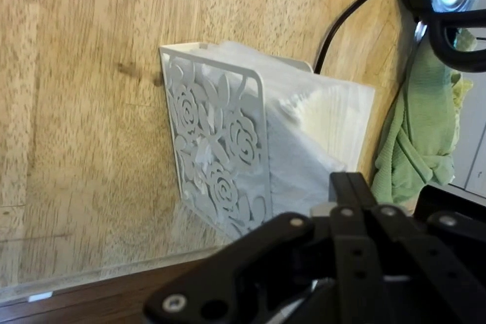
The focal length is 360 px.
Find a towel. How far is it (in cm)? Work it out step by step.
Pixel: (421, 130)
Edges: (387, 117), (458, 132)
Apparent size = √((458 - 387)² + (132 - 117)²) = 73 px
True size ≈ 12.0 cm
Distance from the camera = focal length × true size / apparent size = 360 × 12.0 / 73 = 59.2 cm
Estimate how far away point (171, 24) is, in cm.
30.8
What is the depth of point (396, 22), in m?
0.522
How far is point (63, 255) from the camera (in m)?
0.309
